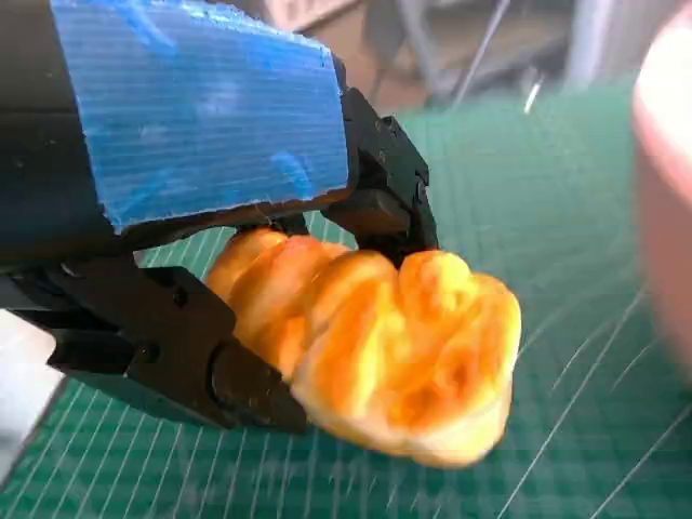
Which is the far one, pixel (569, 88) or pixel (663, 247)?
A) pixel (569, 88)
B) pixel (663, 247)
A
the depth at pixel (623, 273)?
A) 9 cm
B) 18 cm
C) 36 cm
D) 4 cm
B
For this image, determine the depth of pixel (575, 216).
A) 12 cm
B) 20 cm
B
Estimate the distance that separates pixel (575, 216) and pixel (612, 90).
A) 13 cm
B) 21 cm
A
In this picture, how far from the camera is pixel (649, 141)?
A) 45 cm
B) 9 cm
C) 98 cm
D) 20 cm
B
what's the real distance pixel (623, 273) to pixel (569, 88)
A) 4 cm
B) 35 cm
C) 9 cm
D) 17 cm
D
